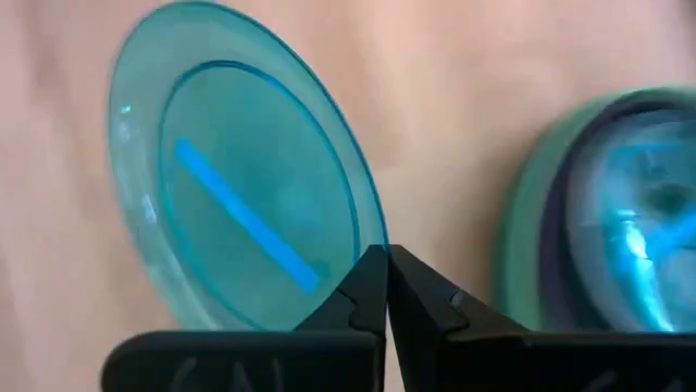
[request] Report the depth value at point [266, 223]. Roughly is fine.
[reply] 20 cm
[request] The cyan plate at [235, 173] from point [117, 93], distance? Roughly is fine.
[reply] 8 cm
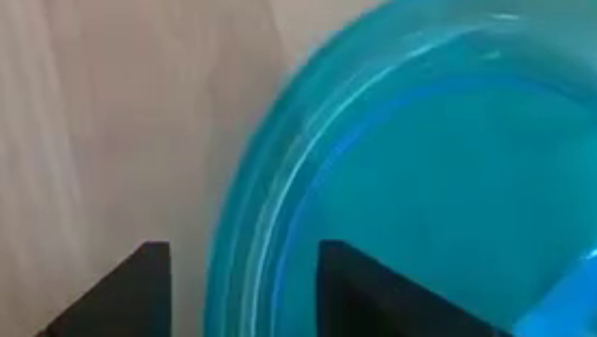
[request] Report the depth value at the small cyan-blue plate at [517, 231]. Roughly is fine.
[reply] 17 cm
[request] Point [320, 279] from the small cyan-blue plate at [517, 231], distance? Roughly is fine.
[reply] 8 cm
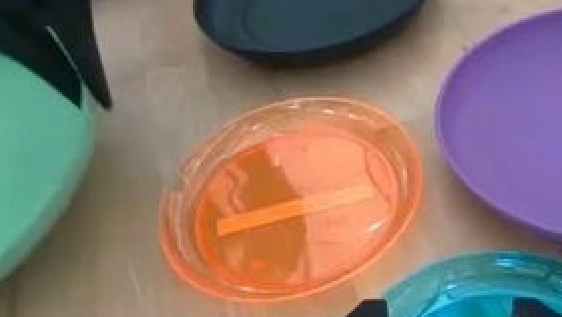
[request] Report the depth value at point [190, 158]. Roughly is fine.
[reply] 44 cm
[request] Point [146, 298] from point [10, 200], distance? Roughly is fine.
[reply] 14 cm
